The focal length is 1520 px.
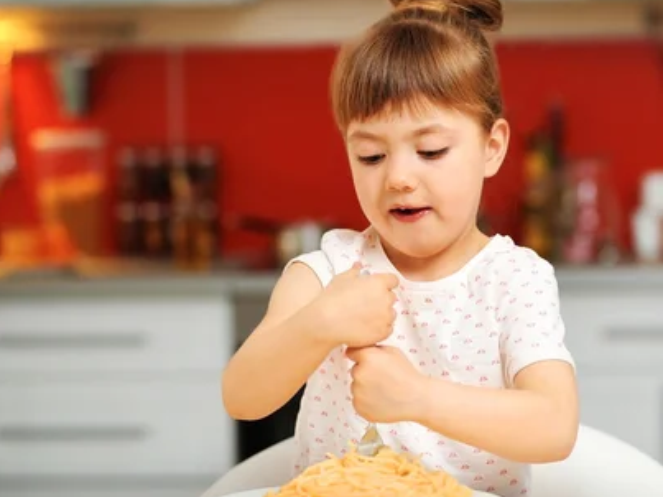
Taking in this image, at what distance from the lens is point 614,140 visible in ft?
12.2

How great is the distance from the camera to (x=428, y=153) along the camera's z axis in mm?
1391

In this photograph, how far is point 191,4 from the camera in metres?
3.51

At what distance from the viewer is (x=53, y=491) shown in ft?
10.6

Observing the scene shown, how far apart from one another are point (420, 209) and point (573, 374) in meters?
0.20

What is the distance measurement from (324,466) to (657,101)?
2.71 metres

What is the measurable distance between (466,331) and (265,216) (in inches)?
90.1

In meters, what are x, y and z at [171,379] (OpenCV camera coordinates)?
(-0.33, 0.27, 3.21)

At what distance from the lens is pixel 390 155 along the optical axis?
1377 millimetres

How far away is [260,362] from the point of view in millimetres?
1319

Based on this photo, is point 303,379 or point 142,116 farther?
point 142,116

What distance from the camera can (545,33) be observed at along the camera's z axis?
12.2 ft

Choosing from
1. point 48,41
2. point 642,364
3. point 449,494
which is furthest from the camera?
point 48,41

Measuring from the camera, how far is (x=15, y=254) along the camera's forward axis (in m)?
3.77

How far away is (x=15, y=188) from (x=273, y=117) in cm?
67

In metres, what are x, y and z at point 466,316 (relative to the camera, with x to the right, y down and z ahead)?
(0.14, 0.07, 1.54)

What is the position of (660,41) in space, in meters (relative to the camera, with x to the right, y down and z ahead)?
(0.80, -0.50, 3.68)

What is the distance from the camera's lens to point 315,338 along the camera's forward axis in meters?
1.27

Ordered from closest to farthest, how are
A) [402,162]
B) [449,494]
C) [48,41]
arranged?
[449,494]
[402,162]
[48,41]

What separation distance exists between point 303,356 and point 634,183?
255 centimetres

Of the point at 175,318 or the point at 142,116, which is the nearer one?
the point at 175,318

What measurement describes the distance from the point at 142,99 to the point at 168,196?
268mm

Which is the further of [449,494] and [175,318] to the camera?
[175,318]
